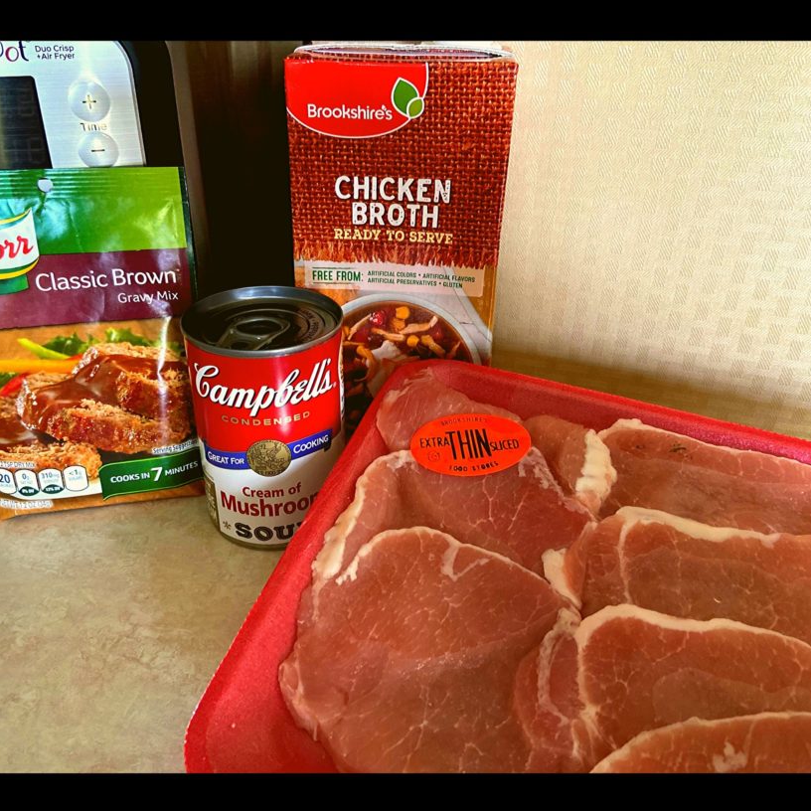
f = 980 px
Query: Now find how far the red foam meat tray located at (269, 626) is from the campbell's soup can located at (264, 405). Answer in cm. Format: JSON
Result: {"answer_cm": 9.3}
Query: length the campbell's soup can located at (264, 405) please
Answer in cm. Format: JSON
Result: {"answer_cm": 11.3}
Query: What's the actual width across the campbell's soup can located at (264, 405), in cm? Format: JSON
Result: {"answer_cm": 6.4}
